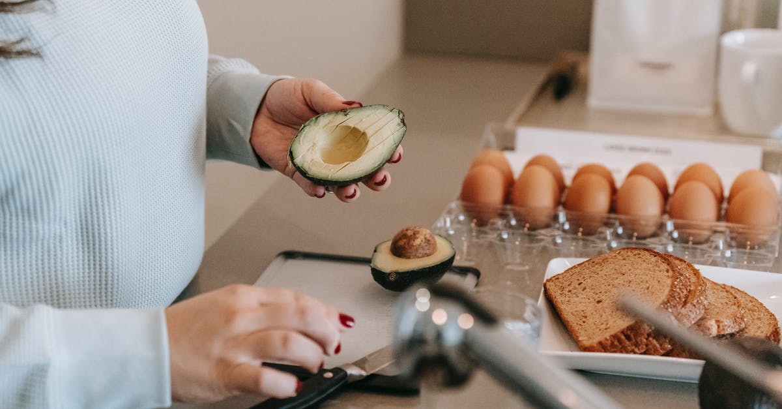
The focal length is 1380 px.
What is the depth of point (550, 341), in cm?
109.9
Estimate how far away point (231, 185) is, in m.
1.717
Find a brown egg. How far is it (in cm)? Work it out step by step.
Pixel: (535, 196)
Opposite edges: (534, 164), (536, 228)
Span in pixels = sqrt((536 - 534)^2 + (228 - 164)^2) = 64 px
Actual span ≈ 6.3 cm
Depth = focal length * actual span / span in pixels = 1380 * 6.3 / 64 = 135.8 cm
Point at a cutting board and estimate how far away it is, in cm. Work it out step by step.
Pixel: (347, 295)
Opposite edges: (264, 270), (474, 286)
Span in pixels = sqrt((474 - 264)^2 + (286 - 270)^2) = 211 px
Actual span ≈ 18.7 cm
Depth = focal length * actual span / span in pixels = 1380 * 18.7 / 211 = 122.3 cm
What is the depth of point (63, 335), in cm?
94.2
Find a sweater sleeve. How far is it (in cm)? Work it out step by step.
Pixel: (234, 109)
Opposite edges: (231, 160), (235, 59)
Span in pixels = sqrt((235 - 231)^2 + (160 - 59)^2) = 101 px
Actual span ≈ 9.3 cm
Depth = focal length * actual span / span in pixels = 1380 * 9.3 / 101 = 127.1 cm
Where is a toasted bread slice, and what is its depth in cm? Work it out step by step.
Pixel: (601, 296)
Opposite edges: (559, 315), (680, 279)
Span in pixels = sqrt((680 - 559)^2 + (315 - 279)^2) = 126 px
Actual span ≈ 10.3 cm
Depth = focal length * actual span / span in pixels = 1380 * 10.3 / 126 = 112.8 cm
